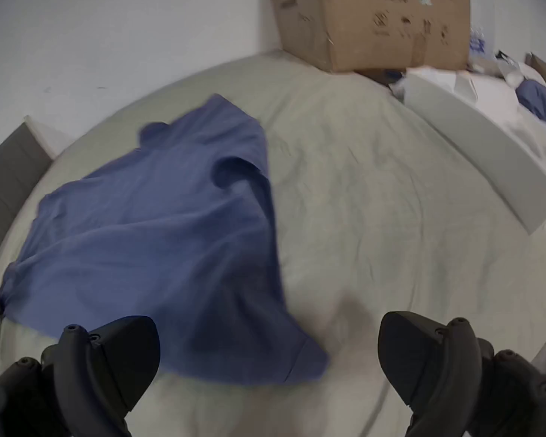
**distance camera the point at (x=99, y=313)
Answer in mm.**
171

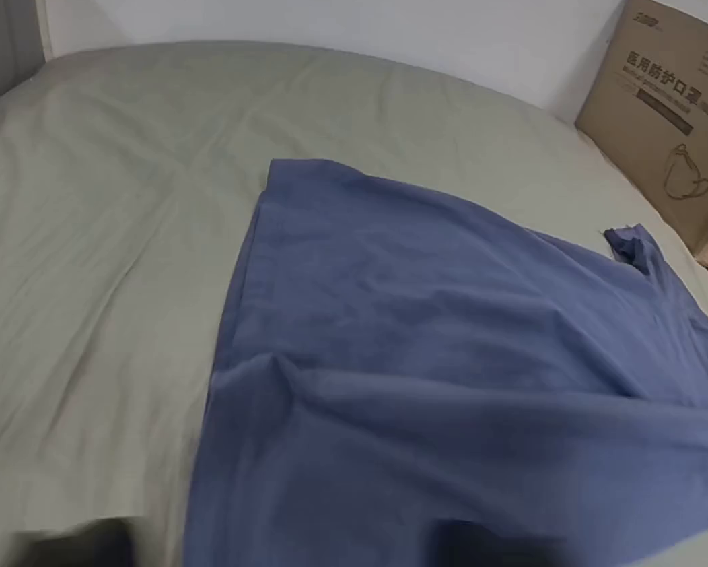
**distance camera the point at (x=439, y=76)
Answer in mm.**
863

